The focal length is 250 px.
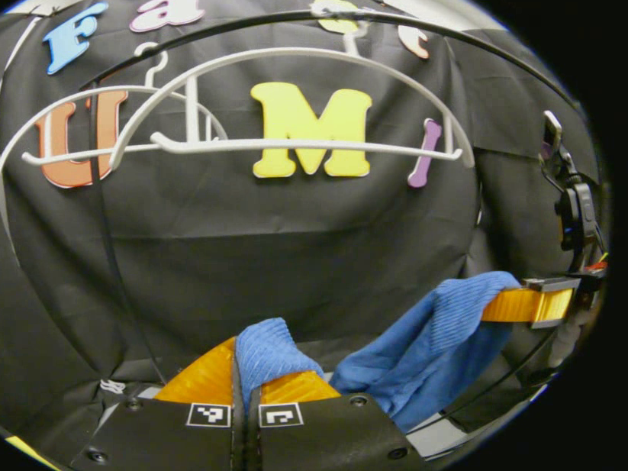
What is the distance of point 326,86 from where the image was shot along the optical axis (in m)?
0.568

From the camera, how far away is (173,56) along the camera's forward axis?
1.259 feet

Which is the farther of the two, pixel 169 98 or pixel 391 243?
pixel 391 243

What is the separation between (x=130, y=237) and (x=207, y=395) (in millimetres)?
631

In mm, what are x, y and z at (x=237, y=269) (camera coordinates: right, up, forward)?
(-212, -111, 656)

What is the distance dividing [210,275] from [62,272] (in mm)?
512

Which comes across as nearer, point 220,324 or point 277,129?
point 277,129

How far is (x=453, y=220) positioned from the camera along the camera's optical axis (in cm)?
78.6

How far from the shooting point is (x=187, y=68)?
16.39 inches

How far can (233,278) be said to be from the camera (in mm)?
660

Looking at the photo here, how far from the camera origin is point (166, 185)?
50.9 centimetres

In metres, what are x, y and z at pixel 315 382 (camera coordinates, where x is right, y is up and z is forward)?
(0.005, -0.071, 0.088)

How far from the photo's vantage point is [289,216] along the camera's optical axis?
2.206 feet

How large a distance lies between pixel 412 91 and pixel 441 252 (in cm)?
62.6

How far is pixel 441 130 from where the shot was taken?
2.111ft

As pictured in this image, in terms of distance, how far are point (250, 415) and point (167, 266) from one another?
2.112 ft

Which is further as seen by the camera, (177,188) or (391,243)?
(391,243)
